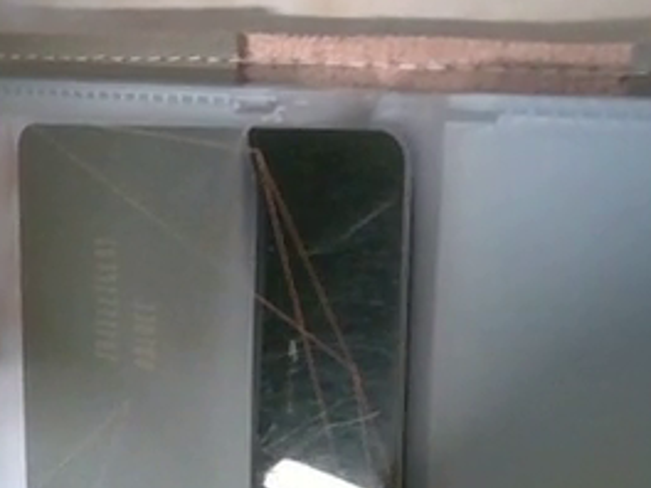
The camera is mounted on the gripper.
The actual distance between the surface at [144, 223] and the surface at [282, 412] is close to 1.1 in.
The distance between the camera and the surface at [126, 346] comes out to 4.5 in.
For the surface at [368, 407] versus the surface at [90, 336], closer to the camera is the surface at [368, 407].
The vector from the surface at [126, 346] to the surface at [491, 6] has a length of 2.2 in.
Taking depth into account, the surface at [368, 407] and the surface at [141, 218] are 1.4 in apart.
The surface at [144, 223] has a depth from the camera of 4.4 in.
